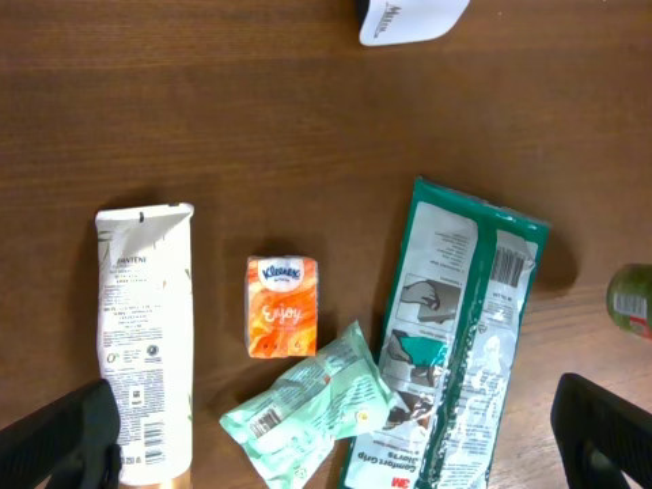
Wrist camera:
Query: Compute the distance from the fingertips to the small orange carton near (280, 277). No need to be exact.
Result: 243mm
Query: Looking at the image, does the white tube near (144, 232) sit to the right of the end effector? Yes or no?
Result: No
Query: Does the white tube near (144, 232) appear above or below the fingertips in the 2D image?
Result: Above
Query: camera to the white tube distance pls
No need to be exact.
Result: 311mm
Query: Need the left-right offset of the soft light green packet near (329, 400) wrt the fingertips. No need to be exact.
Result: Left by 6mm
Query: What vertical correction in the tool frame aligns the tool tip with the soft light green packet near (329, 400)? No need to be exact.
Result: Down by 179mm
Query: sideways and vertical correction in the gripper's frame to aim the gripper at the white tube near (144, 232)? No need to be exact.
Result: Left by 137mm, then down by 57mm
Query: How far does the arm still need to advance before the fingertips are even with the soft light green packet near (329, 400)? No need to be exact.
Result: 176mm
